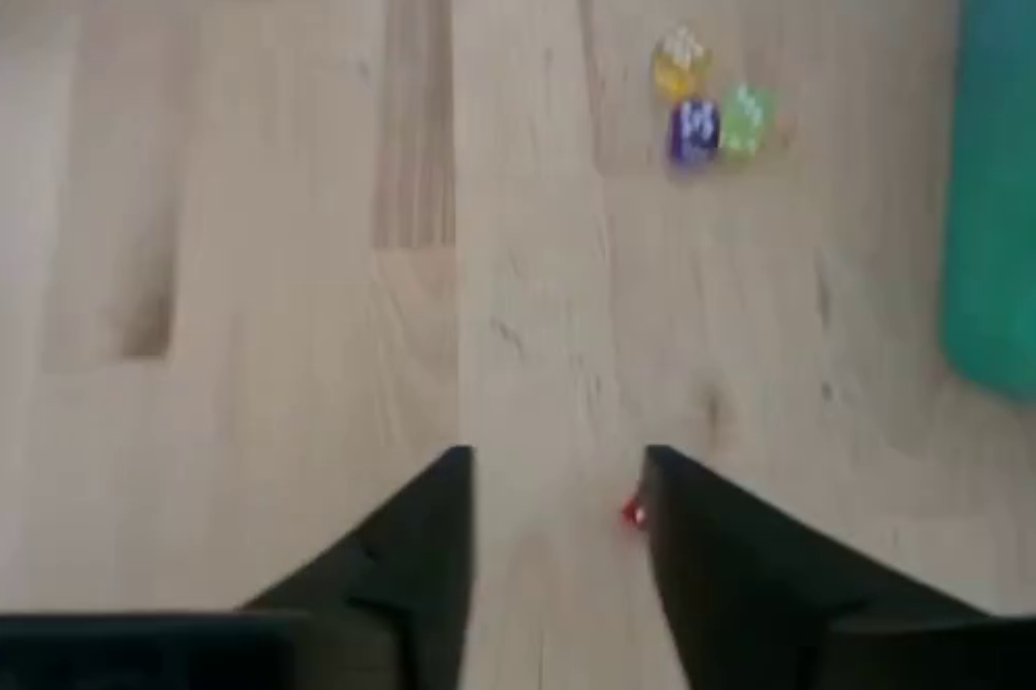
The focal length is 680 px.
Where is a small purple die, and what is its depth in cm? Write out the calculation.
Location: (693, 119)
Opposite edges: (694, 100), (694, 165)
Size in the image = 165 - 100 = 65 px
Actual size ≈ 2.1 cm
Distance = focal length * actual size / size in the image = 680 * 2.1 / 65 = 22.0 cm
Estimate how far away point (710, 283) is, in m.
0.20
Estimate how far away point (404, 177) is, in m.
0.22
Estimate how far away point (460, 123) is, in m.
0.22
